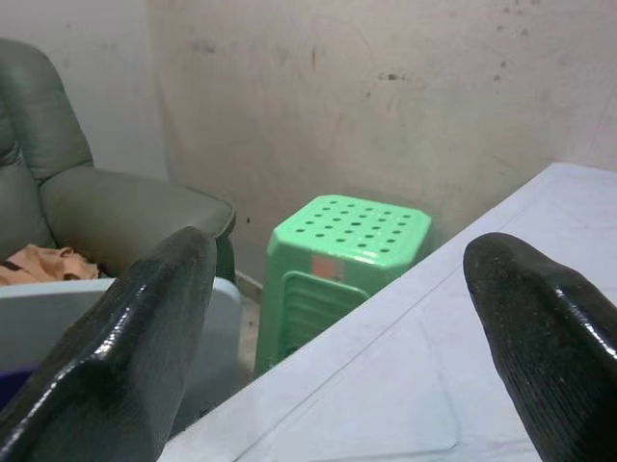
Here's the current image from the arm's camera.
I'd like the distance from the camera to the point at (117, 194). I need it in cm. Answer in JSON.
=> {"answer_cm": 92.3}
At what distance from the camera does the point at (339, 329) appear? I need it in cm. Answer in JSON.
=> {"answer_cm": 24.7}
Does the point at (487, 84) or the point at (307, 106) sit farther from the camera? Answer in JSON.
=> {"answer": "point at (307, 106)"}
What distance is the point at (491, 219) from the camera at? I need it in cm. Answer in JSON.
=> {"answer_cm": 43.7}
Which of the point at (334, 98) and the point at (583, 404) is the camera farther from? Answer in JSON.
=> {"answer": "point at (334, 98)"}
